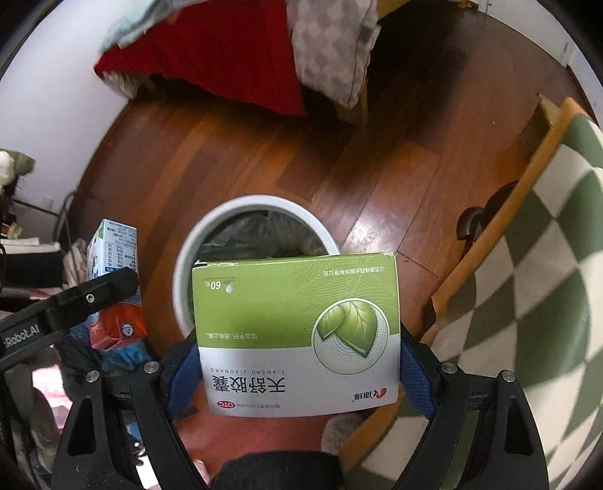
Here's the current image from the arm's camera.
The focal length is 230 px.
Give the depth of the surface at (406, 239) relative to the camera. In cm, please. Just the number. 50.5
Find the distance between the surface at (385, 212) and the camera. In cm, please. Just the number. 52.7
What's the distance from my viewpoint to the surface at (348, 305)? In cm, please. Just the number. 9.3
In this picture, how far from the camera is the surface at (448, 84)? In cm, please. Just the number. 53.2
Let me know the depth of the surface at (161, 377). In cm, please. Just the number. 6.6
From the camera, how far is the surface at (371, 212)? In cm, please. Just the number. 53.5
